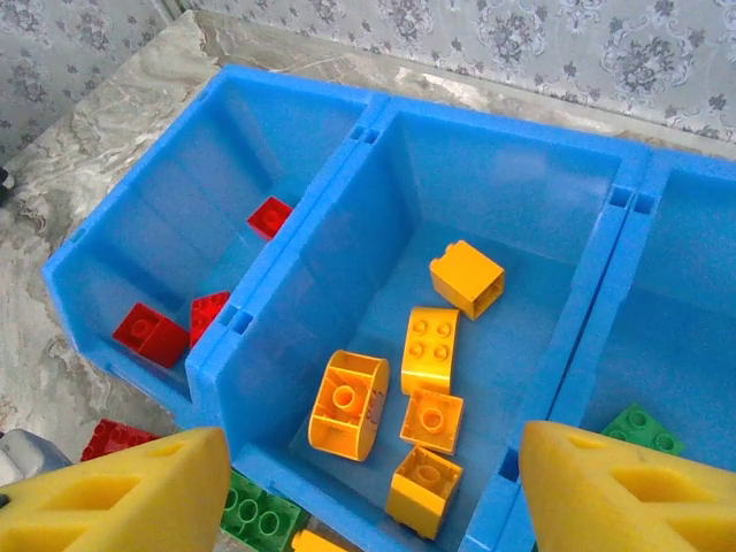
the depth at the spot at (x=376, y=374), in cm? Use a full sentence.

In camera coordinates, the spot at (x=376, y=374) has a depth of 27.3cm.

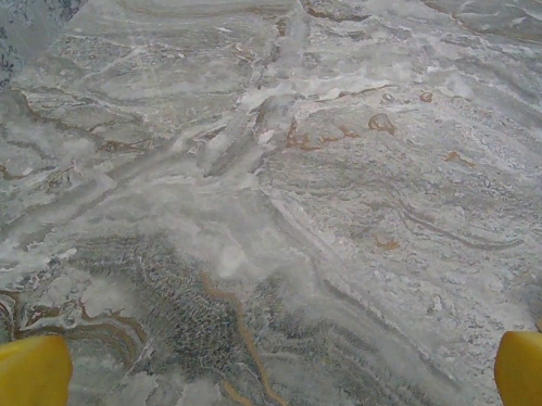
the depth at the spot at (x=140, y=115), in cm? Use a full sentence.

In camera coordinates, the spot at (x=140, y=115) has a depth of 24.3cm.

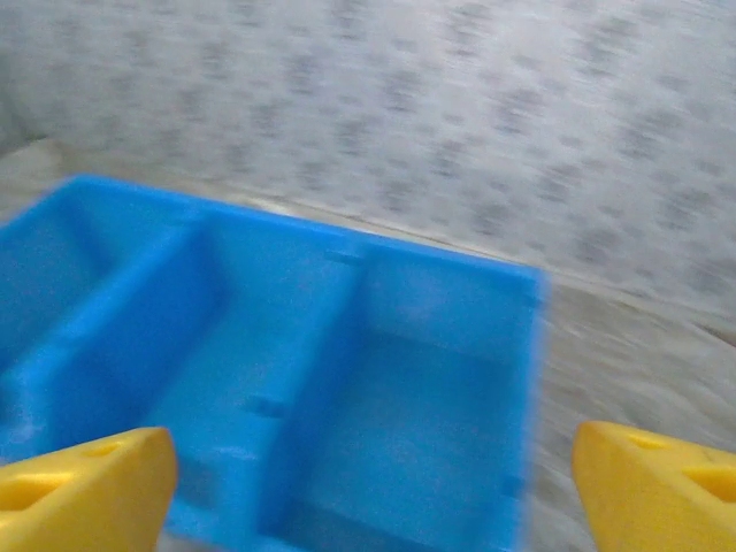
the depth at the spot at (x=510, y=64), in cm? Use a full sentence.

In camera coordinates, the spot at (x=510, y=64) has a depth of 40.4cm.

